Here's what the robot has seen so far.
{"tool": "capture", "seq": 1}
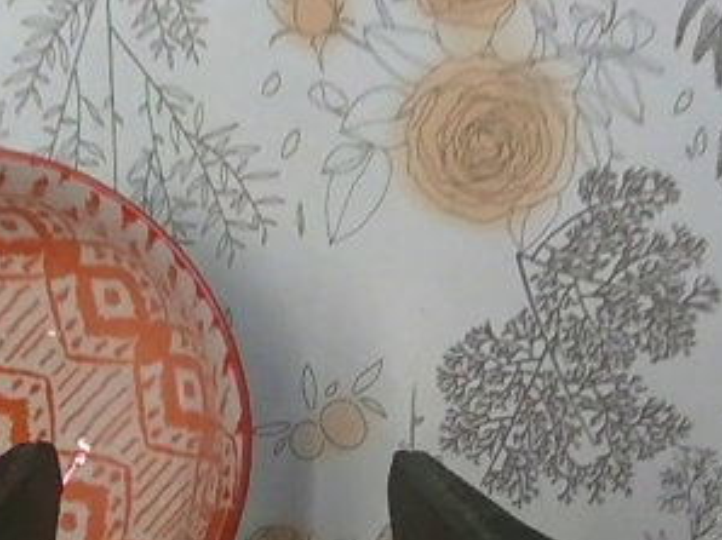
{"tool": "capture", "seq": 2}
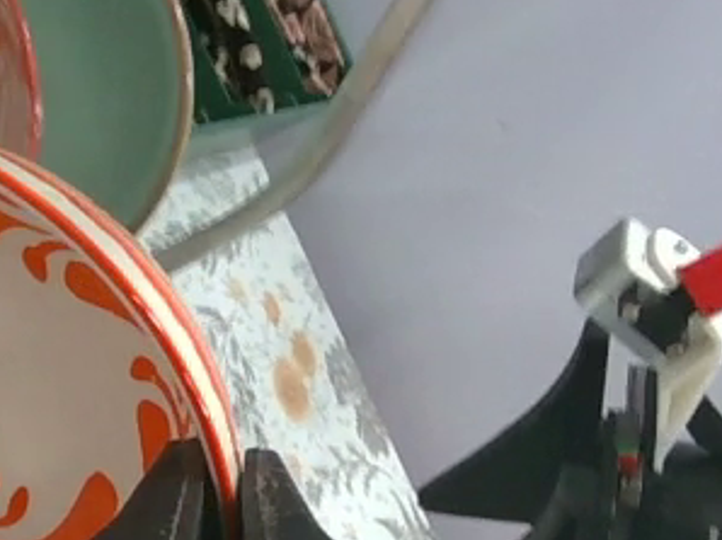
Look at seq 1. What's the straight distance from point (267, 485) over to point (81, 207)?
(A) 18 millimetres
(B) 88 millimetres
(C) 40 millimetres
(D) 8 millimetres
(B)
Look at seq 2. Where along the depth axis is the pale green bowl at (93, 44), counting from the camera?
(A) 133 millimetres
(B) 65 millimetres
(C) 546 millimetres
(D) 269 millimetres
(D)
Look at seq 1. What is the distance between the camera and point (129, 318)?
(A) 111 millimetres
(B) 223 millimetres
(B)
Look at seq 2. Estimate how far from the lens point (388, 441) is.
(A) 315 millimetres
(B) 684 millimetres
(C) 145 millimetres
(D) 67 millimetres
(B)
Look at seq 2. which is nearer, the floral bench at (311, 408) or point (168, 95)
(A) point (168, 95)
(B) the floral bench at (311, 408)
(A)
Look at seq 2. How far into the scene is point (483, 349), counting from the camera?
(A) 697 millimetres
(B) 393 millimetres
(A)
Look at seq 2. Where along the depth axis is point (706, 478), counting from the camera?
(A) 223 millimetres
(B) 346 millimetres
(B)
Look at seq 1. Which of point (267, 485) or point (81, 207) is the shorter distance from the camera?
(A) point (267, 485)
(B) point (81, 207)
(B)
